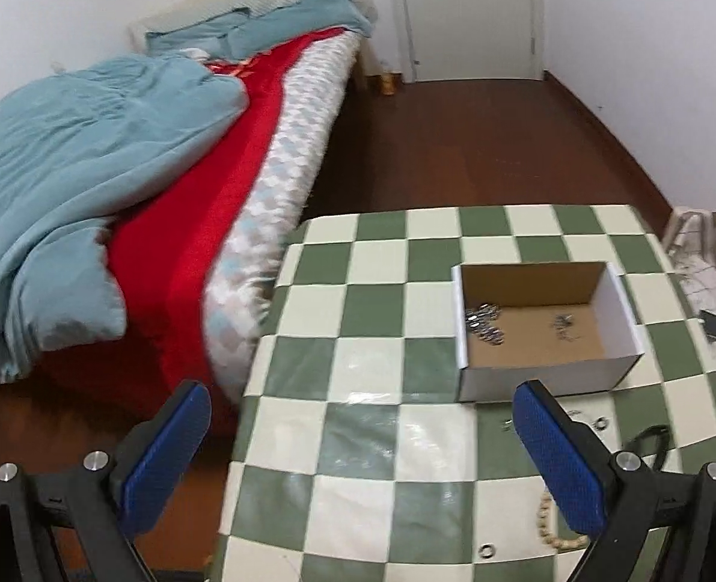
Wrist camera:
Has point 258,68 got more than 90 cm of space between it and the camera?
A: Yes
B: No

A

is the camera less than 130 cm away from point 398,85
A: No
B: Yes

A

Which is nearer to us in this shot, point 550,70 or point 347,282?
A: point 550,70
B: point 347,282

B

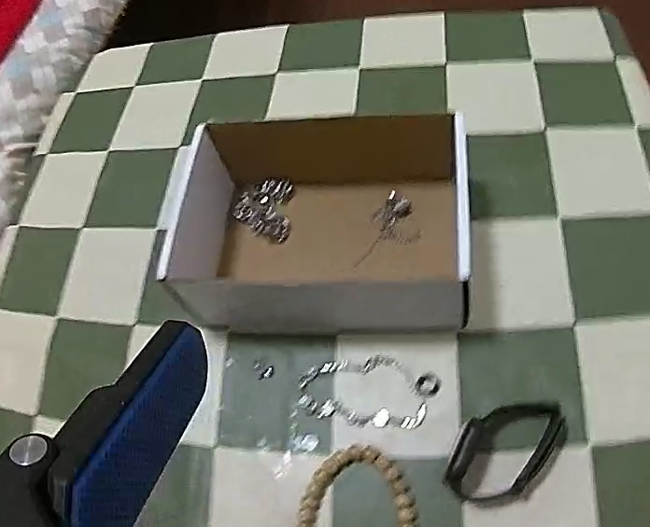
Has point 318,181 got more than 50 cm of space between it and the camera?
A: Yes
B: No

B

is the camera less than 57 cm away from point 75,362
A: No
B: Yes

B

Which is nearer to us in this shot, point 464,97 or point 439,155?
A: point 464,97
B: point 439,155

B

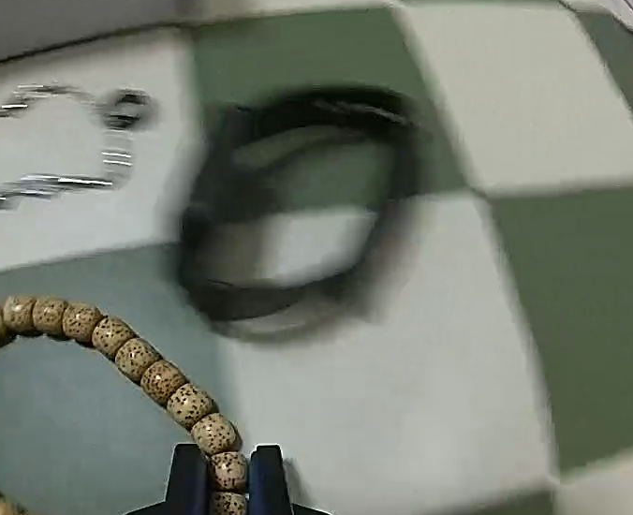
Has point 535,284 got more than 9 cm of space between it and the camera?
A: No
B: Yes

B

is the camera less than 24 cm away from point 505,263
A: Yes
B: No

A

Which is nearer to us in this shot, point 64,24 or point 457,282?
A: point 64,24
B: point 457,282

B

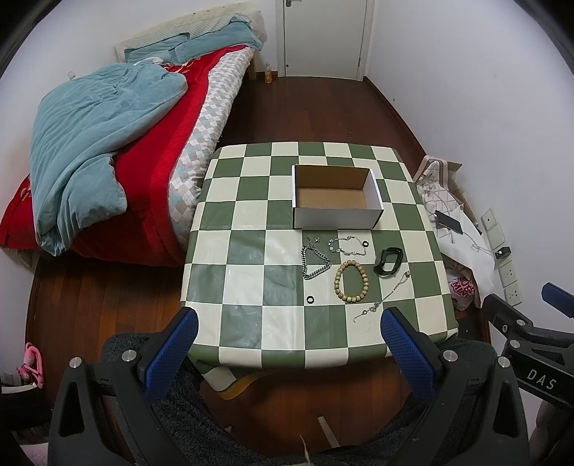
Has point 217,285 got more than 80 cm of space between it and the camera?
A: No
B: Yes

A

is the camera less than 100 cm away from point 114,172
A: No
B: Yes

B

Which is nearer to us in this shot, point 395,126 or point 319,69?
A: point 319,69
B: point 395,126

B

